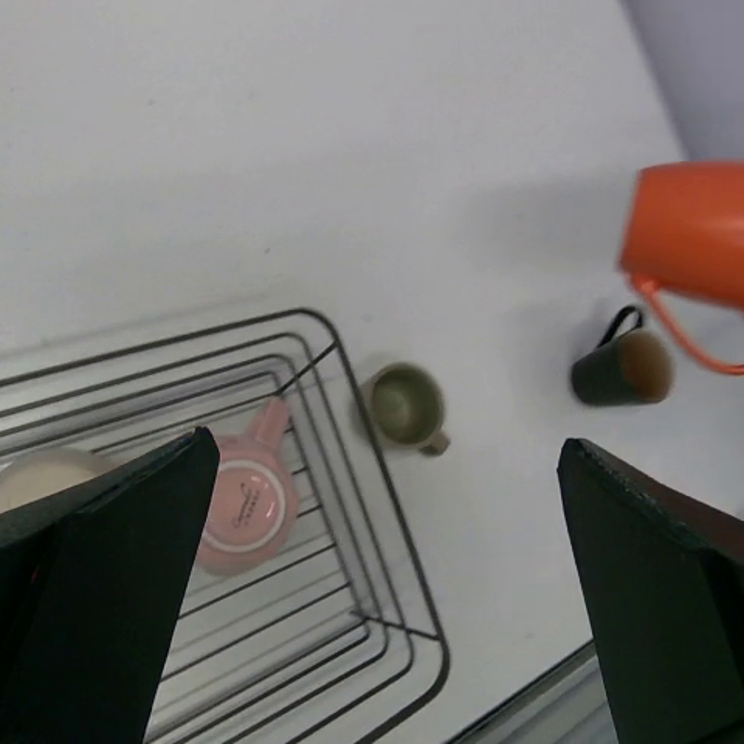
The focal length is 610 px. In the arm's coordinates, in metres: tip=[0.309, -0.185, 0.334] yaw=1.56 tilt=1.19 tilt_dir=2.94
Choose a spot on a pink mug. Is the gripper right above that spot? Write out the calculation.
Pink mug: pixel (254, 502)
Going straight down, the gripper lands at: (244, 494)
Offset right in the image ≈ 0.006 m
Offset up in the image ≈ -0.005 m
Image right, in the arm's axes = (cos(yaw), sin(yaw)) = (cos(1.56), sin(1.56)) = (0.011, 1.000)
Image up, in the arm's axes = (-sin(yaw), cos(yaw)) = (-1.000, 0.011)
Move = offset right × image right + offset up × image up = 0.006 × (0.011, 1.000) + (-0.005) × (-1.000, 0.011) = (0.005, 0.006) m
New position = tip + move = (0.309, -0.185) + (0.005, 0.006) = (0.314, -0.179) m
Length of the move = √(0.005² + 0.006²) = 0.008 m
Lined up (within 0.02 m)? 0.008 < 0.02, so yes
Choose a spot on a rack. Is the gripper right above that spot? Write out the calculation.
Rack: pixel (321, 644)
Going straight down, the gripper lands at: (244, 494)
Offset right in the image ≈ 0.089 m
Offset up in the image ≈ -0.098 m
Image right, in the arm's axes = (cos(yaw), sin(yaw)) = (cos(1.56), sin(1.56)) = (0.011, 1.000)
Image up, in the arm's axes = (-sin(yaw), cos(yaw)) = (-1.000, 0.011)
Move = offset right × image right + offset up × image up = 0.089 × (0.011, 1.000) + (-0.098) × (-1.000, 0.011) = (0.099, 0.088) m
New position = tip + move = (0.309, -0.185) + (0.099, 0.088) = (0.408, -0.097) m
Length of the move = √(0.099² + 0.088²) = 0.132 m
Lined up (within 0.02 m)? 0.132 ≥ 0.02, so no
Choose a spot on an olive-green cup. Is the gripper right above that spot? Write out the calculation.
Olive-green cup: pixel (403, 396)
Going straight down, the gripper lands at: (244, 494)
Offset right in the image ≈ 0.143 m
Offset up in the image ≈ 0.093 m
Image right, in the arm's axes = (cos(yaw), sin(yaw)) = (cos(1.56), sin(1.56)) = (0.011, 1.000)
Image up, in the arm's axes = (-sin(yaw), cos(yaw)) = (-1.000, 0.011)
Move = offset right × image right + offset up × image up = 0.143 × (0.011, 1.000) + 0.093 × (-1.000, 0.011) = (-0.091, 0.144) m
New position = tip + move = (0.309, -0.185) + (-0.091, 0.144) = (0.218, -0.041) m
Length of the move = √((-0.091)² + 0.144²) = 0.170 m
Lined up (within 0.02 m)? 0.170 ≥ 0.02, so no
